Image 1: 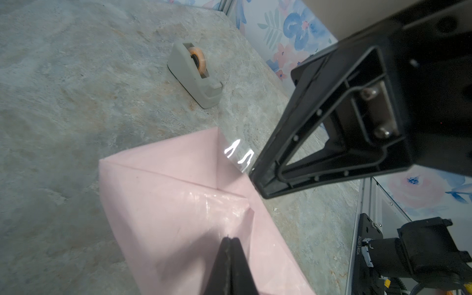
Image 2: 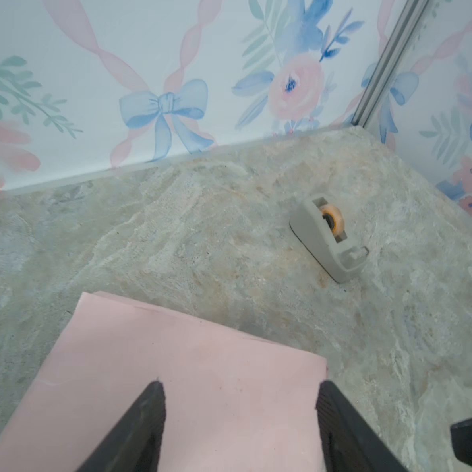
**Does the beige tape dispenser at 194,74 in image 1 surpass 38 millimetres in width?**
Yes

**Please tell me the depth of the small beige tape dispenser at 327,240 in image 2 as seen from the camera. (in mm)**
366 millimetres

